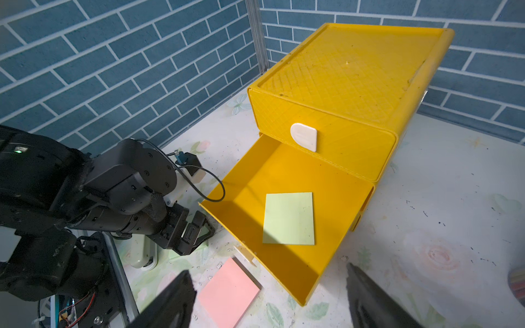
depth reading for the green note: 12 inches
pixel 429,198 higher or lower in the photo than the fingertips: higher
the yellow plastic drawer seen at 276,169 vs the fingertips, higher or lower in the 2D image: higher
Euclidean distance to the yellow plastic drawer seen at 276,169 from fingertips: 10 inches
